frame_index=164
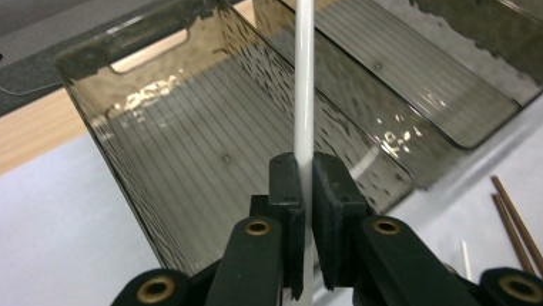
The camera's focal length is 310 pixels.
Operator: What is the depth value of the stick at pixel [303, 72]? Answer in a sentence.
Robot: From the viewpoint of this photo, the stick at pixel [303, 72] is 8.8 centimetres away.
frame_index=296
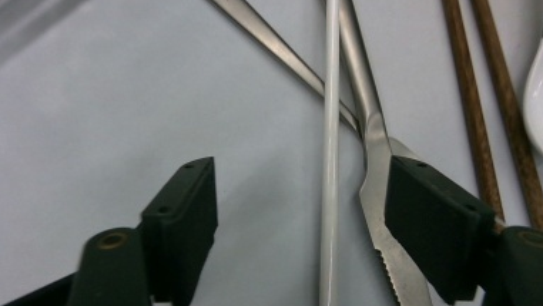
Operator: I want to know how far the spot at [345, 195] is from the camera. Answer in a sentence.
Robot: The estimated depth of the spot at [345, 195] from the camera is 14.5 centimetres.
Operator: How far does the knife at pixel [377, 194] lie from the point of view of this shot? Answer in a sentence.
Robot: The knife at pixel [377, 194] is at a depth of 13.9 centimetres.
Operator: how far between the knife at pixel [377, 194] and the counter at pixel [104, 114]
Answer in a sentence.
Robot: The distance of the knife at pixel [377, 194] from the counter at pixel [104, 114] is about 12.9 centimetres.
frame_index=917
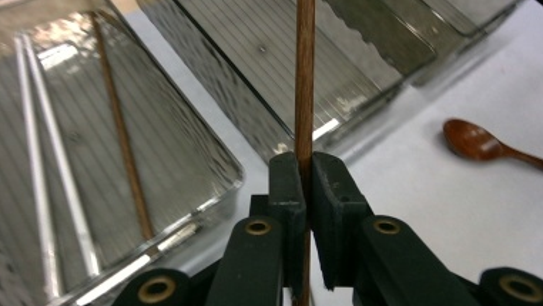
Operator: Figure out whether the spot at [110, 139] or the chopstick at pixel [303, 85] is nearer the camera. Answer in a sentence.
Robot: Out of the chopstick at pixel [303, 85] and the spot at [110, 139], closest to the camera is the chopstick at pixel [303, 85].
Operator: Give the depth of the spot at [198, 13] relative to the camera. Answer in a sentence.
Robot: In this image, the depth of the spot at [198, 13] is roughly 33.3 centimetres.
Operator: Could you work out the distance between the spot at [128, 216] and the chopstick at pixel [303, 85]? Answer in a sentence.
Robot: The spot at [128, 216] and the chopstick at pixel [303, 85] sit about 20.1 centimetres from each other.
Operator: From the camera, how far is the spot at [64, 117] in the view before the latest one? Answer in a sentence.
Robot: The estimated depth of the spot at [64, 117] in the view before the latest one from the camera is 14.1 centimetres.
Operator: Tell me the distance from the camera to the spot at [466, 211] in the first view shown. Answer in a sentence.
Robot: The range from the camera to the spot at [466, 211] in the first view shown is 25.6 centimetres.
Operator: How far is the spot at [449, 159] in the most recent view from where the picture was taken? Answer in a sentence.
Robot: The spot at [449, 159] in the most recent view sits 29.9 centimetres from the camera.
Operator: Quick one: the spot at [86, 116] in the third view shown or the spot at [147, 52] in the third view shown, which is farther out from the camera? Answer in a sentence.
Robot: Depth comparison of the spot at [147, 52] in the third view shown and the spot at [86, 116] in the third view shown: the farther is the spot at [86, 116] in the third view shown.
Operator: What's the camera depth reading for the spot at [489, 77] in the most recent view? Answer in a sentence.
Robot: Looking through the camera, the spot at [489, 77] in the most recent view is about 35.4 centimetres away.
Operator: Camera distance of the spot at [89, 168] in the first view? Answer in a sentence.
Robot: Relative to the camera, the spot at [89, 168] in the first view sits at a depth of 29.5 centimetres.
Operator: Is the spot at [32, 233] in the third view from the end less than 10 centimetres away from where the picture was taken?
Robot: no
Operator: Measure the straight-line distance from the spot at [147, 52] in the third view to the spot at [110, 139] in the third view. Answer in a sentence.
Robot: From the spot at [147, 52] in the third view to the spot at [110, 139] in the third view it is 8.9 centimetres.
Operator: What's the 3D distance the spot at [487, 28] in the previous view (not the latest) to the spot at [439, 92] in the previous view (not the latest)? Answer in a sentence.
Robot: The estimated distance from the spot at [439, 92] in the previous view (not the latest) to the spot at [487, 28] in the previous view (not the latest) is 4.0 centimetres.
